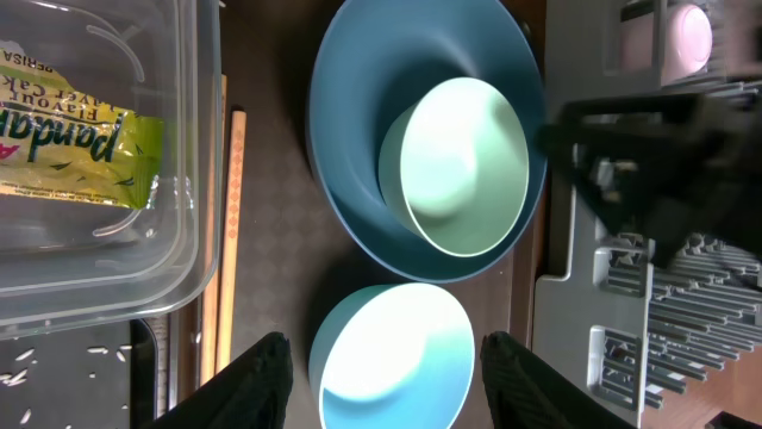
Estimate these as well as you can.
Q1. Do we move right or left to line up with the yellow-green snack wrapper?
A1. left

Q2. With 5.3 cm more along my pointing direction, would I still be short of the yellow-green snack wrapper? True or false?
A2. true

